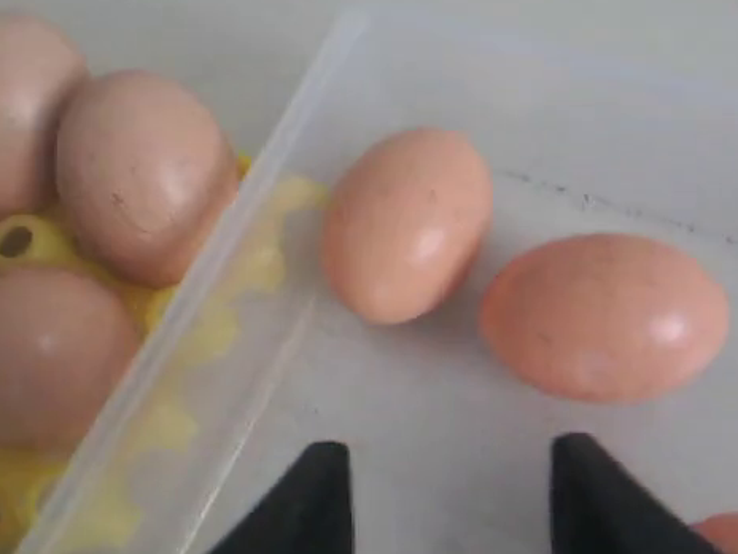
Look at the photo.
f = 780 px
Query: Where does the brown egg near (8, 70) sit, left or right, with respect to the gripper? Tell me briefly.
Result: Left for the brown egg near (8, 70).
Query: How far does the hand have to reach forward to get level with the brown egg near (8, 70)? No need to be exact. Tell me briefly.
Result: 94 millimeters along the approach axis.
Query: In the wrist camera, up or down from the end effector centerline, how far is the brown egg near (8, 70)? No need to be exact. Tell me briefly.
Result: I'd say 54 millimeters up.
